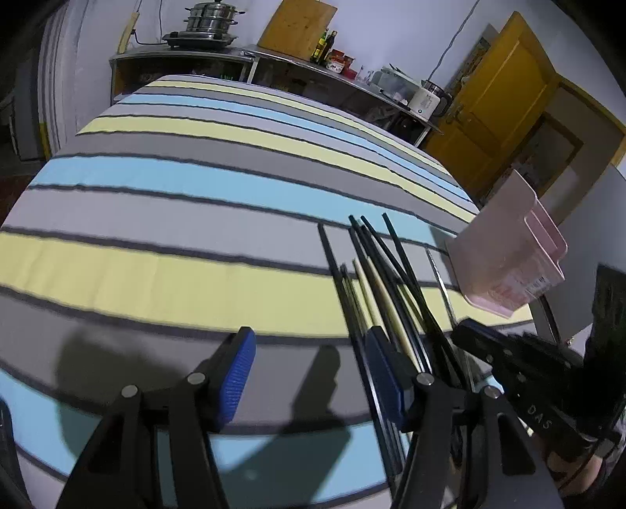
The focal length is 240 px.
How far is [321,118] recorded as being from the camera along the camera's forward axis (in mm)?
379

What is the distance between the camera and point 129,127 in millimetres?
183

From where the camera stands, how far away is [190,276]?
0.131 metres

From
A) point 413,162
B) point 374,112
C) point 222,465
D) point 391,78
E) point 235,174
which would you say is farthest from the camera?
point 374,112

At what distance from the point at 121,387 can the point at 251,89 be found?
0.504 m

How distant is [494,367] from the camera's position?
109mm

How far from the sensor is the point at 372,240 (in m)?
0.212

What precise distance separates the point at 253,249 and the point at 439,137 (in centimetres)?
157.7

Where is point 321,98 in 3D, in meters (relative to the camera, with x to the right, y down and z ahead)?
(0.075, -1.029, 1.199)

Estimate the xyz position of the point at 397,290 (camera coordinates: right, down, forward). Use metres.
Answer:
(0.072, 0.018, 0.187)

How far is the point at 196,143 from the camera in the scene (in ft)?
0.674

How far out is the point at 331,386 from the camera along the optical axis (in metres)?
0.127

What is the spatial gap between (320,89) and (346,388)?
1.532 metres

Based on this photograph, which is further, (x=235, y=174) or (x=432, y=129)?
(x=432, y=129)

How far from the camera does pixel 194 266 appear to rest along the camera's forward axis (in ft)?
0.446

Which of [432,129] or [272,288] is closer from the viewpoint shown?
[272,288]

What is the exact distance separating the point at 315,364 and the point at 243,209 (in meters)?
0.123

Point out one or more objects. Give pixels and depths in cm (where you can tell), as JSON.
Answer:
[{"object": "pink organizer tray", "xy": [508, 255], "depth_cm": 18.0}, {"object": "yellow door", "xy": [508, 98]}, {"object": "kettle", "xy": [426, 100], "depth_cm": 93.3}, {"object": "striped tablecloth", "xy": [195, 274], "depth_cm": 13.3}, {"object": "metal counter", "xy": [273, 54]}]
